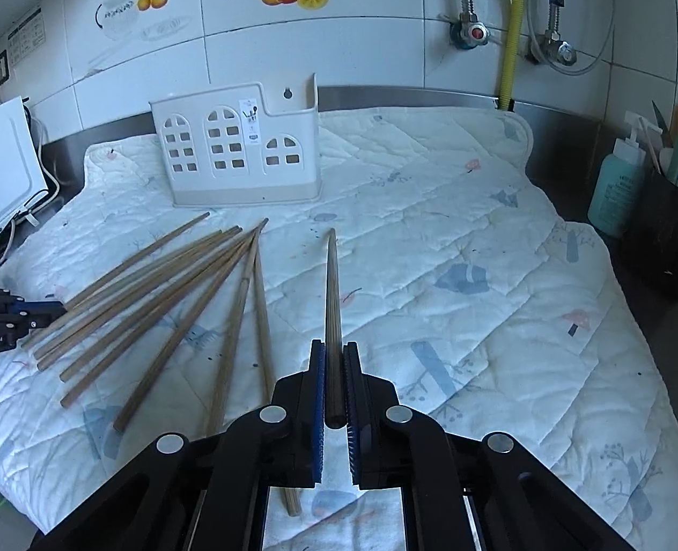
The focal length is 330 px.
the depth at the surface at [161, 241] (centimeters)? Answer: ~31.6 centimeters.
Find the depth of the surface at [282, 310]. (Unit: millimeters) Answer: ~234 millimeters.
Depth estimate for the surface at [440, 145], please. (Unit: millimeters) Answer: ~429 millimeters.
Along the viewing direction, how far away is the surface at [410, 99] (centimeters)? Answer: ~40.8 centimeters.
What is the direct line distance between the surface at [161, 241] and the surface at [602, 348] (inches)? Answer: ~16.5 inches.
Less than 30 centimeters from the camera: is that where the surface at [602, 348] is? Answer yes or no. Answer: Yes.
